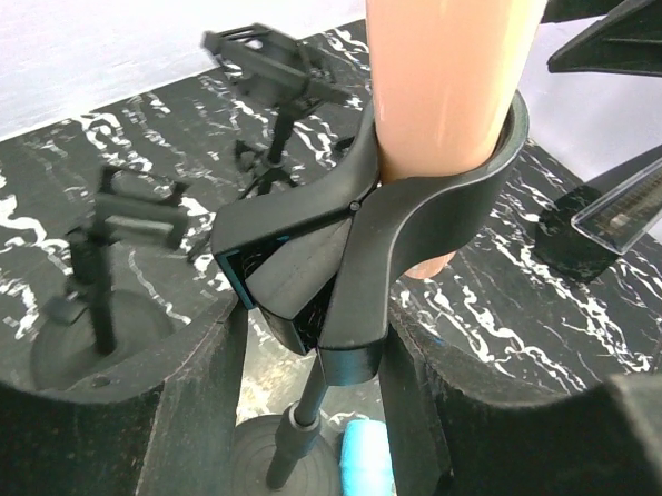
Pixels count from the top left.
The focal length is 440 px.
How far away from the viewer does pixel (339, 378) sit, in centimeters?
11.5 centimeters from the camera.

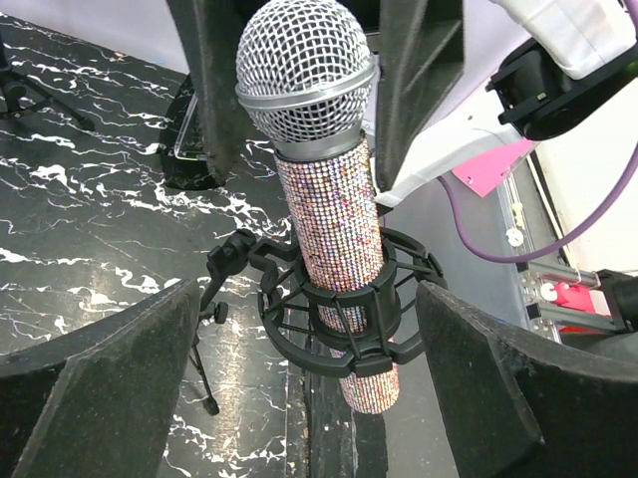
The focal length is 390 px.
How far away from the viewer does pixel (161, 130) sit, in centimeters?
62.0 centimeters from the camera.

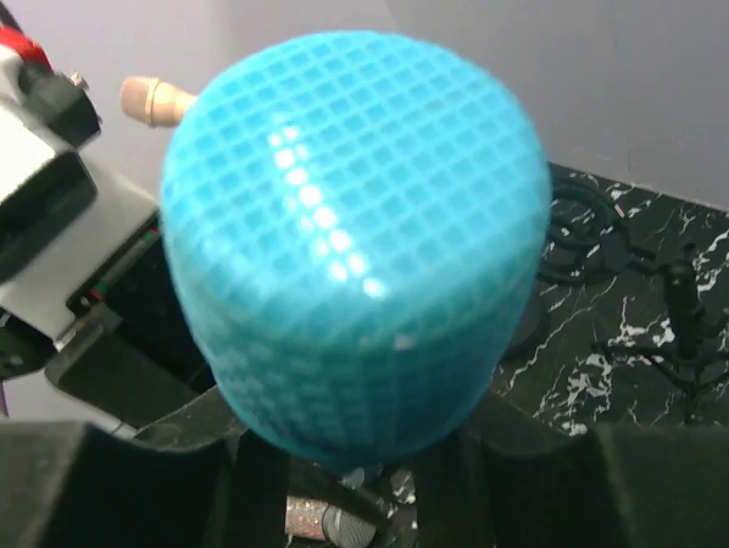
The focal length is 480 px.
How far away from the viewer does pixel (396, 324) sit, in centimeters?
5.3 centimeters from the camera.

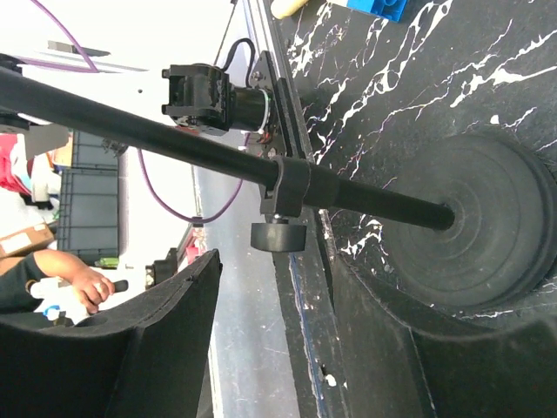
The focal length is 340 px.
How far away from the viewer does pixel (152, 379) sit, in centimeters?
7.1 centimeters from the camera.

